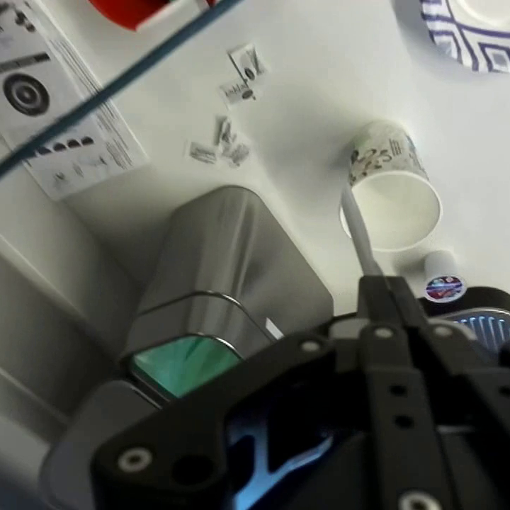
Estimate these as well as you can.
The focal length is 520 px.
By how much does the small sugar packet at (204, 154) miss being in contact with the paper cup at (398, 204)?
15 cm
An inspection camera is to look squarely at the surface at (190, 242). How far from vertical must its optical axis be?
90 degrees
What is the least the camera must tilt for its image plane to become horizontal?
42 degrees
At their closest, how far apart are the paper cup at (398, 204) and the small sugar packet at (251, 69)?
10 cm
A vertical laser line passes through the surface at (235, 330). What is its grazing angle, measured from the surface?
4 degrees
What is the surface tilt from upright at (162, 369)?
14 degrees
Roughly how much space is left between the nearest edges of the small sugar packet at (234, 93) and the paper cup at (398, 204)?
10 cm
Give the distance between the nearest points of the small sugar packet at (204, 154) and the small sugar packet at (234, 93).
5 cm
